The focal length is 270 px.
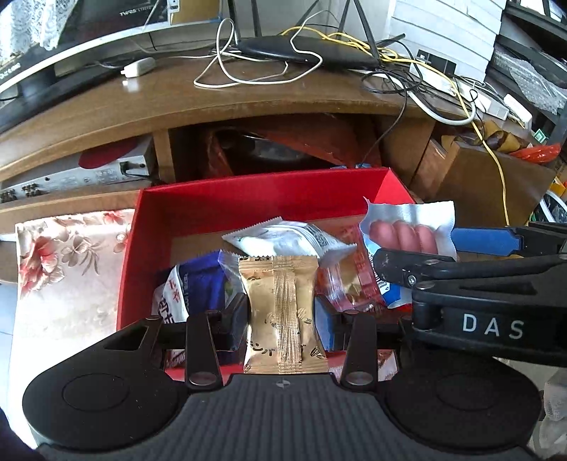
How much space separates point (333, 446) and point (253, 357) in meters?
0.088

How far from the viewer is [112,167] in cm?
27.8

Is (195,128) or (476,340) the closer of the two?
(476,340)

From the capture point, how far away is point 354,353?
0.234 ft

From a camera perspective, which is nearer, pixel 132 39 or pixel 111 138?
pixel 111 138

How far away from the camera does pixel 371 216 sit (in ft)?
0.523

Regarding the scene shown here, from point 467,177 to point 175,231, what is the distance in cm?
43.8

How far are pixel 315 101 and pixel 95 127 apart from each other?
24.1cm

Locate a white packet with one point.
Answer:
[283,239]

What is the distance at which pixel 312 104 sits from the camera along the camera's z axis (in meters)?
0.262

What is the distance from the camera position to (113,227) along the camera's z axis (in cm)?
28.0

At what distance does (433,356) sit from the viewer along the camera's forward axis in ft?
0.211

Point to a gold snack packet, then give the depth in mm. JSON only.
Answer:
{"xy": [279, 305], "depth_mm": 138}

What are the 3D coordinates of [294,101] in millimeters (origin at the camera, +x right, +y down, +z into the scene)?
(12, -147, 256)

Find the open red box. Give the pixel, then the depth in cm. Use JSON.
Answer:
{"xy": [212, 201], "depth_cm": 26.8}

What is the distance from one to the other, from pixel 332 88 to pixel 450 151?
0.200 m

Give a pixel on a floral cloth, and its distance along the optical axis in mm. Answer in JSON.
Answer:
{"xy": [67, 269], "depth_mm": 239}

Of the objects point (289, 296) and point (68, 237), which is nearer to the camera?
point (289, 296)

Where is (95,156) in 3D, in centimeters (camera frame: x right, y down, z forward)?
(-25.1, -11.1, 27.7)

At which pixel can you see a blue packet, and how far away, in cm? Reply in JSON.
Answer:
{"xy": [198, 280], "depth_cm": 21.9}

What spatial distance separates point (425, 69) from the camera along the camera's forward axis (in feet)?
1.438

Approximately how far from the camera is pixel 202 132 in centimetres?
33.3
